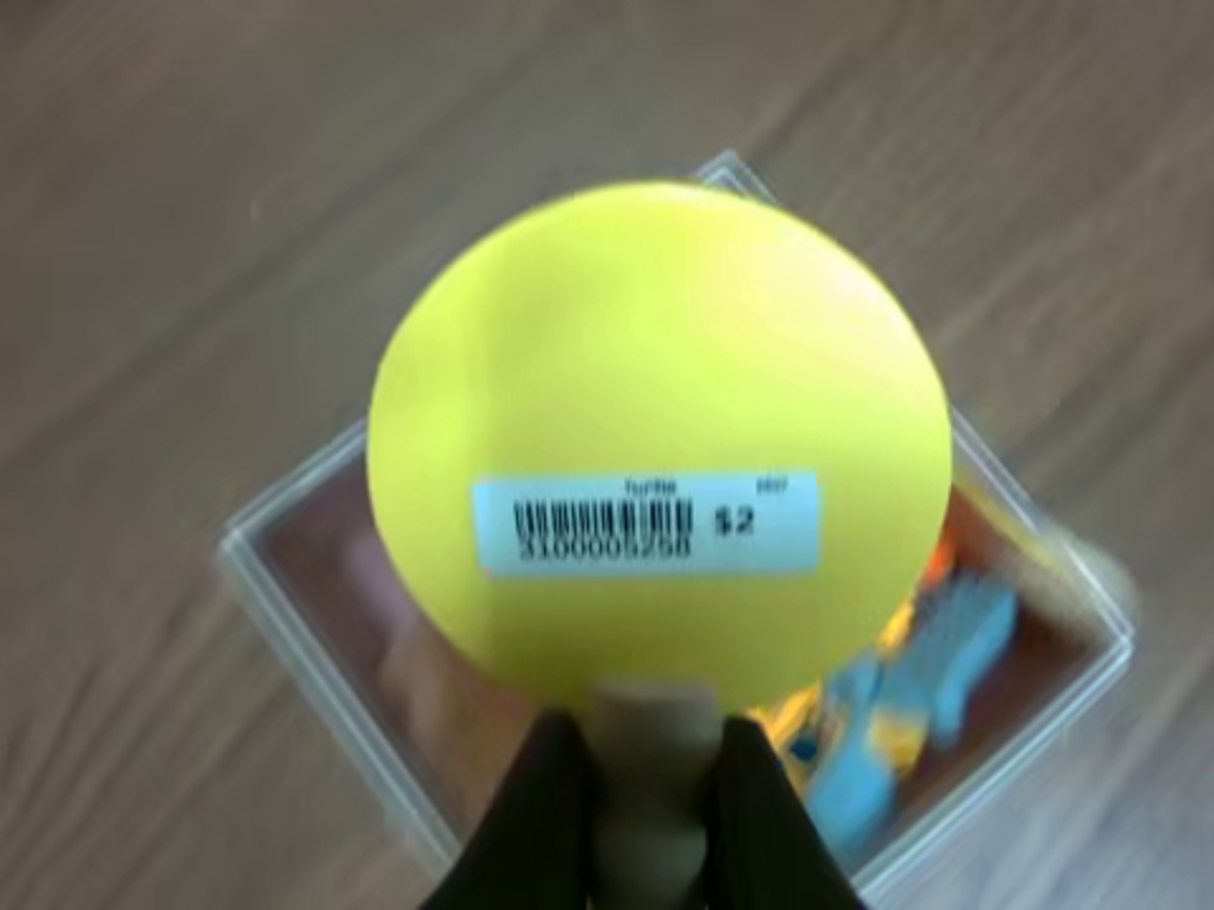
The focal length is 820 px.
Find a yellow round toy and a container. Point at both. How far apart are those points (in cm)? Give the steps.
Yellow round toy: at (663, 430), depth ≈ 7.9 cm
Container: at (428, 721), depth ≈ 24.4 cm
Difference across the image ≈ 10.6 cm
Depth difference = 24.4 - 7.9 = 16.5 cm
Total distance = √(difference across the image² + depth difference²) = √(10.6² + 16.5²) = 19.6 cm
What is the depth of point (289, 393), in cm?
33.6
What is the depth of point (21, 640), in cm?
32.0
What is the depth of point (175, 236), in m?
0.34
